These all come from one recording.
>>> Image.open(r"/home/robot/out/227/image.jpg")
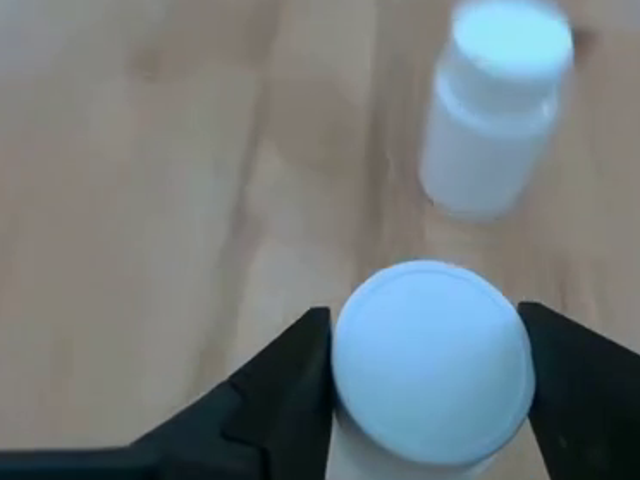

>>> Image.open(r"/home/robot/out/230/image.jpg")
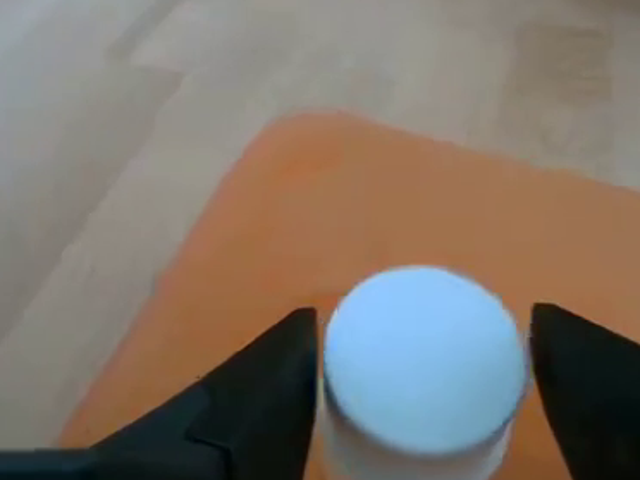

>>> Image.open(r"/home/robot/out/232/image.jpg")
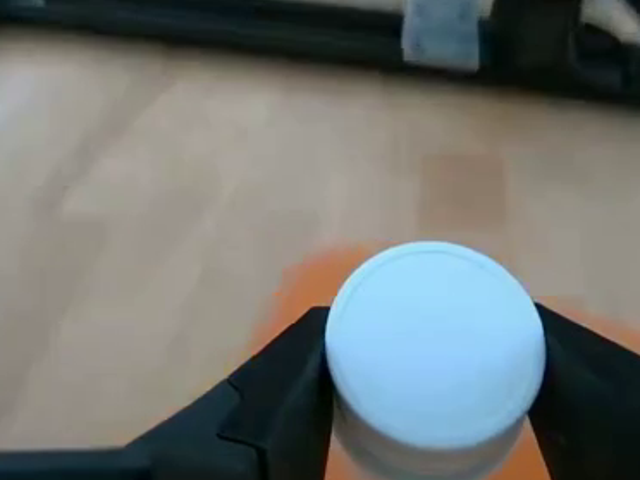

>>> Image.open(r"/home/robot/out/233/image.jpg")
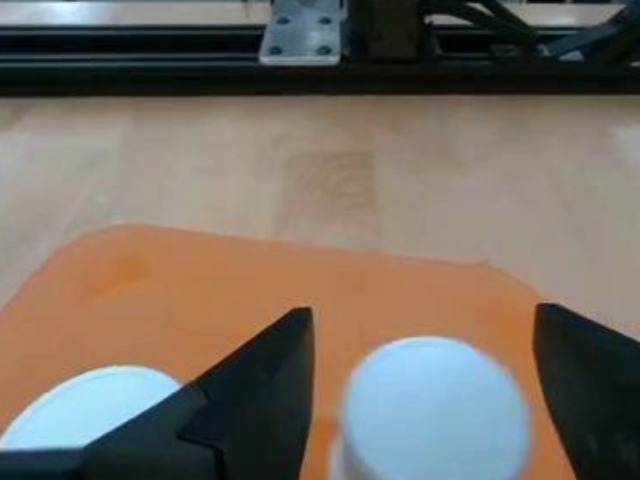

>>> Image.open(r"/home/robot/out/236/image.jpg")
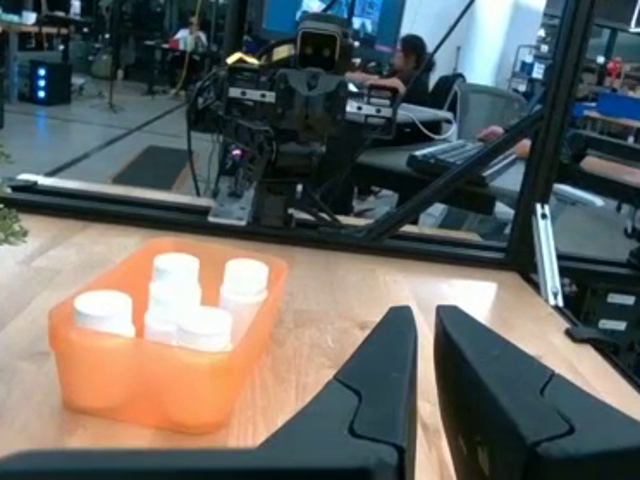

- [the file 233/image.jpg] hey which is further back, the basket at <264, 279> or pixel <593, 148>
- pixel <593, 148>
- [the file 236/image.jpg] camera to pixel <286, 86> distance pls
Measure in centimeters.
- approx. 56.2 centimeters
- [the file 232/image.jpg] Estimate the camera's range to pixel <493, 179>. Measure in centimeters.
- approx. 29.8 centimeters
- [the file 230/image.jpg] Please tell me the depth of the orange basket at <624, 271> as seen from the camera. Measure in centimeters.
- approx. 18.6 centimeters
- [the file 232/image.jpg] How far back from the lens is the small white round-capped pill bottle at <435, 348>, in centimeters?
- approx. 9.2 centimeters
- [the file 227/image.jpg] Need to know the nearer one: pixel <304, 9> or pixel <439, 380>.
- pixel <439, 380>
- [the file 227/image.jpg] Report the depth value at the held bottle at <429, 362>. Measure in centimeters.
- approx. 9.6 centimeters
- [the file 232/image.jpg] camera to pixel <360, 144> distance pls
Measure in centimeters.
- approx. 31.6 centimeters
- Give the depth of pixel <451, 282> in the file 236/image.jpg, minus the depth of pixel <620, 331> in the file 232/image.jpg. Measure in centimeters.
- 48.9 centimeters
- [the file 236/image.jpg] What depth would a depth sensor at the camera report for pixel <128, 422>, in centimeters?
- approx. 39.0 centimeters
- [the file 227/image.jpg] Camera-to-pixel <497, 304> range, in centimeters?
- approx. 9.9 centimeters
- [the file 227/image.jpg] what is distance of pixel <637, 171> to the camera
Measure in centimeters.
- approx. 22.4 centimeters
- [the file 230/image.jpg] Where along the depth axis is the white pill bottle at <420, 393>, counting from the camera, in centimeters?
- approx. 9.0 centimeters
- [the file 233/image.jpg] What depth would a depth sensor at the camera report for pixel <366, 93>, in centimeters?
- approx. 35.4 centimeters
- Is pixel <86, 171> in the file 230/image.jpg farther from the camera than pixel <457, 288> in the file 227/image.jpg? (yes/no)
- yes
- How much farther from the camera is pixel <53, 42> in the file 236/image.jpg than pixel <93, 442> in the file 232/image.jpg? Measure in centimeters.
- 508.8 centimeters
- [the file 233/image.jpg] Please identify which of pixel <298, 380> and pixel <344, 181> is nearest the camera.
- pixel <298, 380>
